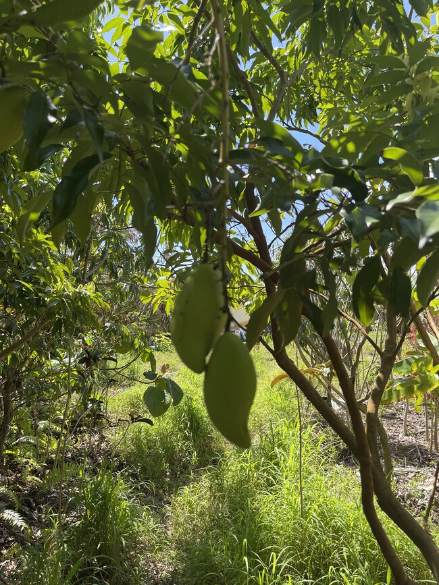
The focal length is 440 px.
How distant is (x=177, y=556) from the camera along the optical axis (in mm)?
2449

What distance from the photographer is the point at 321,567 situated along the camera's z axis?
2.19m

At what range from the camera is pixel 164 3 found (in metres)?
1.49

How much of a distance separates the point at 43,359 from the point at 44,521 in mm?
1014

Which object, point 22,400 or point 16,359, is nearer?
point 16,359

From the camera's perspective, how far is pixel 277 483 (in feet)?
9.96

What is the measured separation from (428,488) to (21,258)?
292 cm

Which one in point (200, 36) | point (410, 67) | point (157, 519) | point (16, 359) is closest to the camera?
point (200, 36)

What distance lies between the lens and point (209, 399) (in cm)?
44

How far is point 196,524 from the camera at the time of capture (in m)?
2.67

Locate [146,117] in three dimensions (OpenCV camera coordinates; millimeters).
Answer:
(-90, -218, 541)

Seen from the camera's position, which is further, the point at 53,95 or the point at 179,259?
the point at 179,259

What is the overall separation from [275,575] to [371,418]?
1.51 metres

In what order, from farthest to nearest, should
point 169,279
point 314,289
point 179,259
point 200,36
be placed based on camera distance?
point 169,279
point 179,259
point 314,289
point 200,36

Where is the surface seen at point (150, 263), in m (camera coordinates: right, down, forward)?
(-0.09, -0.04, 0.58)

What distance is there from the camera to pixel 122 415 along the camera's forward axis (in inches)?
186

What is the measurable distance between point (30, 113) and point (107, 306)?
187 cm

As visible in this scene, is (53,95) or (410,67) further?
(410,67)

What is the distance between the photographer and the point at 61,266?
198cm

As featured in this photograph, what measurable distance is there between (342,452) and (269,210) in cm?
340

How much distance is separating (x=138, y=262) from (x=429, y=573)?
10.5ft

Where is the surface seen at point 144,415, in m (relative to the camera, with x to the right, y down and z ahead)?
(-0.79, 1.29, 4.59)

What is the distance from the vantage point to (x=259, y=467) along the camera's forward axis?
3.18m
